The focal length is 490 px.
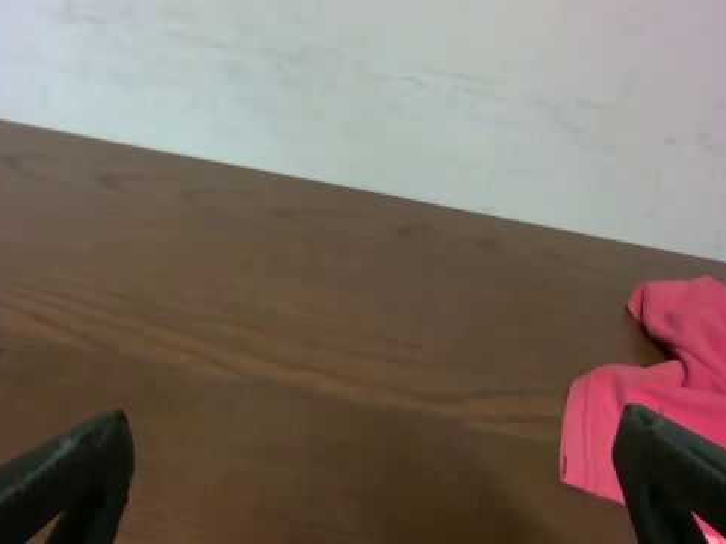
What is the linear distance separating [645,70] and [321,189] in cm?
37.4

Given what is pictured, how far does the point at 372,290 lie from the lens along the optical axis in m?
0.432

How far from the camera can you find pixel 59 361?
0.311m

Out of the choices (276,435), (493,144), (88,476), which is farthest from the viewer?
(493,144)

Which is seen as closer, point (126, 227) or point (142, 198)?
point (126, 227)

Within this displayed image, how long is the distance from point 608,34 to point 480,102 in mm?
141

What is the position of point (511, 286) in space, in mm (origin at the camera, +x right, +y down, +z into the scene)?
(145, 14, 474)

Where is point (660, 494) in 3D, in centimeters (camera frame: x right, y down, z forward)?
(5.0, 3.8, 8.2)

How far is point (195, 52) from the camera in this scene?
554 millimetres

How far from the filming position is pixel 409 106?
0.553 m

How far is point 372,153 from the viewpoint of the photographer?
586 mm

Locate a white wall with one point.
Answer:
(418, 91)

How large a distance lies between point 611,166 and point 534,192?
0.089m

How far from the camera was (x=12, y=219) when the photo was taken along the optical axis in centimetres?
43.8

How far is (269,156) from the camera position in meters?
0.605

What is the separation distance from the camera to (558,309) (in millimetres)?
453

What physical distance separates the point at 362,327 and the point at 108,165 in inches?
14.84

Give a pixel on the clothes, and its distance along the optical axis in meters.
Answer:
(714, 395), 0.348 meters

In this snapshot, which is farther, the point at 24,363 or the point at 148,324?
the point at 148,324
